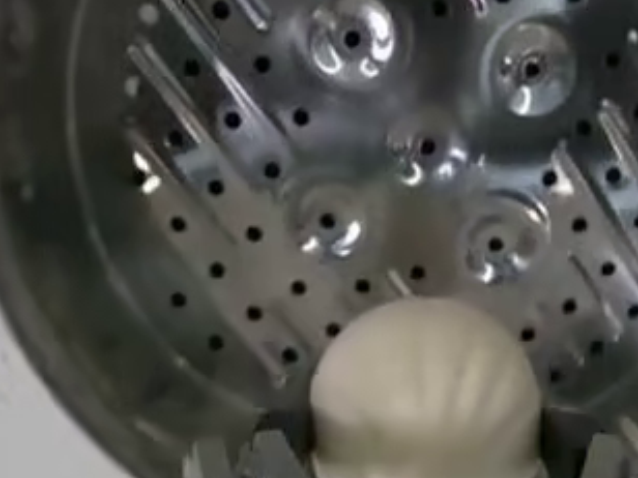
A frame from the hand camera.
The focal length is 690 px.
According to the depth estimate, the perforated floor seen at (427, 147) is 285mm from the camera.
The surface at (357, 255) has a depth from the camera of 299mm.
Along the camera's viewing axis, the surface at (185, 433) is 270mm out.
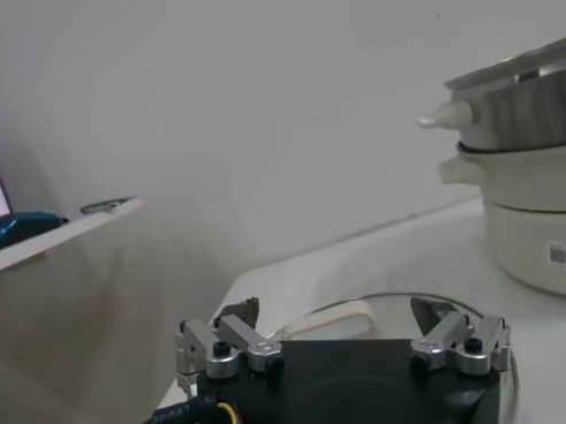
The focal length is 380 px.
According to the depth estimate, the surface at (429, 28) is 629mm from the camera.
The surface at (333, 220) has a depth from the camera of 746mm.
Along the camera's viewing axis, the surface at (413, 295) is 439mm out.
